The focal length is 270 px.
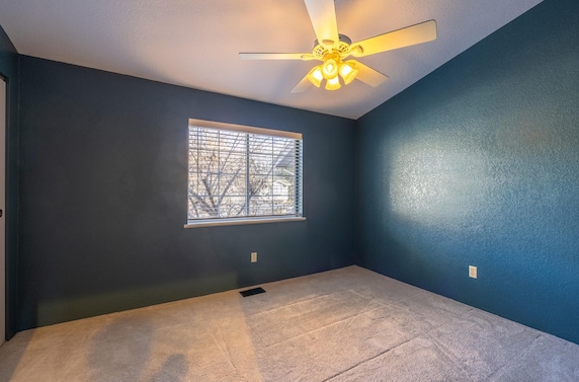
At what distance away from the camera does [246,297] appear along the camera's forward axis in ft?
9.21

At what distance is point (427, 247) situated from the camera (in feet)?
9.74

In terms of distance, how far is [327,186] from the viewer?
147 inches

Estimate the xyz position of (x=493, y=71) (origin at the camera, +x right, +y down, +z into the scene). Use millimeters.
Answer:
(1900, -1104, 2419)

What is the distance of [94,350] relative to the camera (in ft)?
6.21

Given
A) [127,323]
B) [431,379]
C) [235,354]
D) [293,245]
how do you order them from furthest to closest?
1. [293,245]
2. [127,323]
3. [235,354]
4. [431,379]

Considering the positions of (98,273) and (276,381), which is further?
(98,273)

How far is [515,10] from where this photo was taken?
2151mm

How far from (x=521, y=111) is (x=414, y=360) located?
222 centimetres

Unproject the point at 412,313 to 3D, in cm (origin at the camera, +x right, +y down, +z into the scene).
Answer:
(115, 114, 237)

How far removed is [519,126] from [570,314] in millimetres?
1548

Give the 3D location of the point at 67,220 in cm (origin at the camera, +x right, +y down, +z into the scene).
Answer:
(-189, 26, 235)

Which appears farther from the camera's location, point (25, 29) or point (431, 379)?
point (25, 29)

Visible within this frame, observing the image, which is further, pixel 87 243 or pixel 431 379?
pixel 87 243

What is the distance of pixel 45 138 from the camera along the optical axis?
7.52ft

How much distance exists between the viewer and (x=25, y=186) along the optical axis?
2227mm

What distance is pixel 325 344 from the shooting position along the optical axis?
6.26 ft

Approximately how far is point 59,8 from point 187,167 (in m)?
1.44

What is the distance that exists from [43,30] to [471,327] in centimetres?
397

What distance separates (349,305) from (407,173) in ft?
5.64

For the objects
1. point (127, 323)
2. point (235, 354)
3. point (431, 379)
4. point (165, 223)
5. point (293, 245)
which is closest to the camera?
point (431, 379)

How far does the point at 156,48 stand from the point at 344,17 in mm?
1510

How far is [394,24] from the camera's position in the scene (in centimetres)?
210
